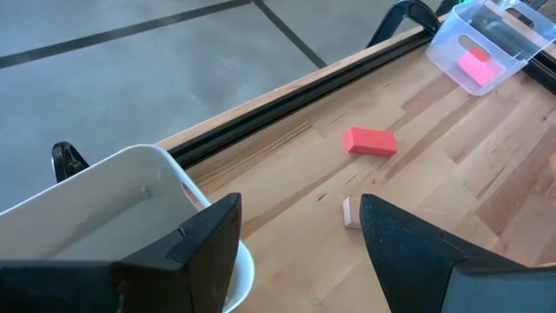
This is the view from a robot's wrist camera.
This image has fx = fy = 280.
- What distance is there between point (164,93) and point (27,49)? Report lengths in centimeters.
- Roughly 67.8 cm.
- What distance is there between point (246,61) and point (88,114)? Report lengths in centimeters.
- Roughly 83.3 cm.
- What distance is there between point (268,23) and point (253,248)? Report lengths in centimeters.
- Roughly 182.7 cm.
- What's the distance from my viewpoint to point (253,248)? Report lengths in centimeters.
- That's 27.3 cm.
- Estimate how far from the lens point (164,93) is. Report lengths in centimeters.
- Somewhere near 137.3 cm.
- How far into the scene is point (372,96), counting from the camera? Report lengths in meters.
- Looks like 0.419 m.
